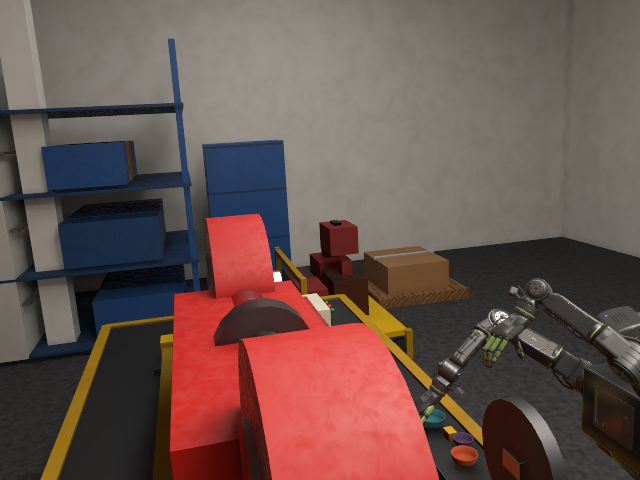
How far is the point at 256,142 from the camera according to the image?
6.62m

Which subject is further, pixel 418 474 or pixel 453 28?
pixel 453 28

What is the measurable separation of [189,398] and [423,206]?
290.20 inches

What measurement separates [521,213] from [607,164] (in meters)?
1.46

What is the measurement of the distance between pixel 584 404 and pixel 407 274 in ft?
14.57

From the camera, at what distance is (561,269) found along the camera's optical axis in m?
7.34

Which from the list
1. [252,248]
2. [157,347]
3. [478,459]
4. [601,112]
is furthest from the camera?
[601,112]

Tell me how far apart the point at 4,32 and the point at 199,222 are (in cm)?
349.1

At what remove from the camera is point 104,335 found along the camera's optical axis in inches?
136.53

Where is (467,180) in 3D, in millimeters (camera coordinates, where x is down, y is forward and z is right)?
(-935, 8656, 2318)

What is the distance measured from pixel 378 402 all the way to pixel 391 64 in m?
7.68

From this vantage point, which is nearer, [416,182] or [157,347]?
[157,347]

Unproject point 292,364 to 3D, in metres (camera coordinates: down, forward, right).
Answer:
(0.227, 1.006, -0.050)

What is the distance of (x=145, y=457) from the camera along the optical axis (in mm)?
2159

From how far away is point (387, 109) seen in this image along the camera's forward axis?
319.93 inches

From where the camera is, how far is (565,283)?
673.4 cm

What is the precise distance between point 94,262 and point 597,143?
283.28 inches

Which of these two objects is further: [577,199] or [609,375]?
[577,199]

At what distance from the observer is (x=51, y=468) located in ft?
6.87

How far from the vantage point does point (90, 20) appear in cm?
696.6

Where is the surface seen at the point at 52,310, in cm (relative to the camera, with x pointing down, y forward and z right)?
(68.8, 537.3, -260.9)

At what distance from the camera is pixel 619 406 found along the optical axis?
1.67 meters

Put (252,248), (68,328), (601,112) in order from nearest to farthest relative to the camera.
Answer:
(252,248) < (68,328) < (601,112)
